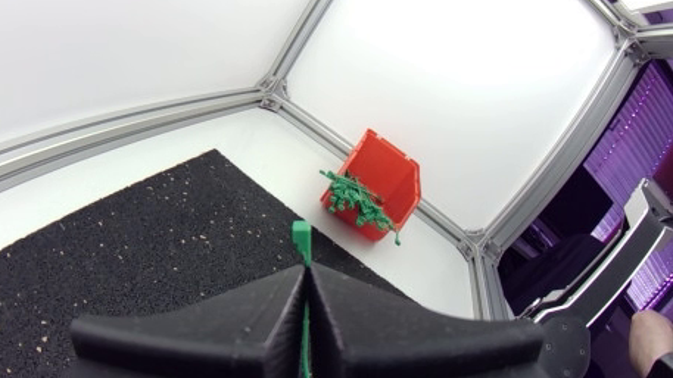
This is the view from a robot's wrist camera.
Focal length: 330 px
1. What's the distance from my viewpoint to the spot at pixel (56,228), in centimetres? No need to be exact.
24 centimetres
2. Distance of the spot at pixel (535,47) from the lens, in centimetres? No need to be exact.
66 centimetres
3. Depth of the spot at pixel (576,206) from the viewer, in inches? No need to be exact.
64 inches
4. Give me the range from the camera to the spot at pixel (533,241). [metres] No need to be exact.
1.52 metres
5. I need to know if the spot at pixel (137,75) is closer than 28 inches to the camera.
yes
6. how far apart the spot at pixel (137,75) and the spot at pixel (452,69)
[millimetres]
676 millimetres
